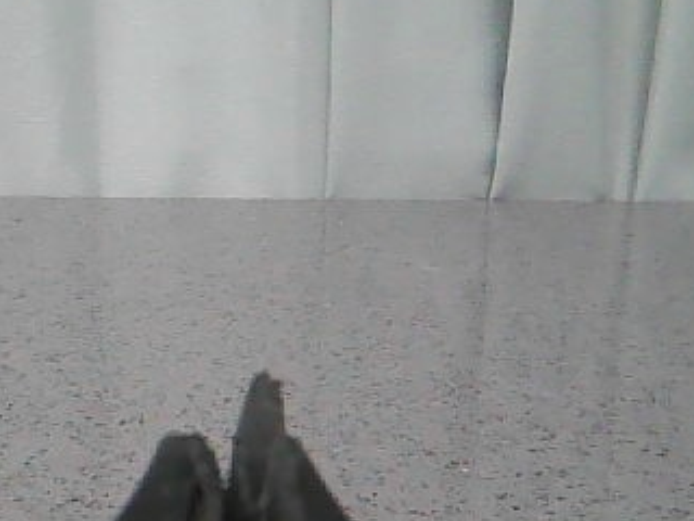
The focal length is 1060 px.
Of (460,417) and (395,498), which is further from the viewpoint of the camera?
(460,417)

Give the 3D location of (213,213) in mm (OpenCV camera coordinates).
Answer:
(-90, -32, 716)

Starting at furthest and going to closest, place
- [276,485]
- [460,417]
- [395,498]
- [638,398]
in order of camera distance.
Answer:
[638,398] > [460,417] > [395,498] > [276,485]

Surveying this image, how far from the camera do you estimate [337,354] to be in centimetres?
47.3

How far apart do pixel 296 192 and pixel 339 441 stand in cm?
38.7

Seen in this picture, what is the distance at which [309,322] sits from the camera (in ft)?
1.691

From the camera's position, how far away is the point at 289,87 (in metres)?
0.733

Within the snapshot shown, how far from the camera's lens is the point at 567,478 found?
14.65 inches

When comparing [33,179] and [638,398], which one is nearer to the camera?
[638,398]

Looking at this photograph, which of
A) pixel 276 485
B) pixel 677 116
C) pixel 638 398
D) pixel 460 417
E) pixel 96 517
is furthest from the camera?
pixel 677 116

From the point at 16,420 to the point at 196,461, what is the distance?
306 mm

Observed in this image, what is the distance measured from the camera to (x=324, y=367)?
45.9 cm

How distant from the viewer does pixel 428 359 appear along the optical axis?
47.5 cm

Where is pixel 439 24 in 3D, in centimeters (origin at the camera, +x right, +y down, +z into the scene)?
(6.1, -15.9, 73.0)

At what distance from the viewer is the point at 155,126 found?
73.3 cm

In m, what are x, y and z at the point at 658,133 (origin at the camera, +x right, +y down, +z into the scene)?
(0.216, -0.089, 0.775)

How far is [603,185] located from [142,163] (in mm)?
329

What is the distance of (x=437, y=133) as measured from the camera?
75.4cm

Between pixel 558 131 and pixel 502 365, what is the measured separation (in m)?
0.330

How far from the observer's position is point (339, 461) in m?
0.375

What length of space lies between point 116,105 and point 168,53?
0.051 metres

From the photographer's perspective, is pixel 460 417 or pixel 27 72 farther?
pixel 27 72
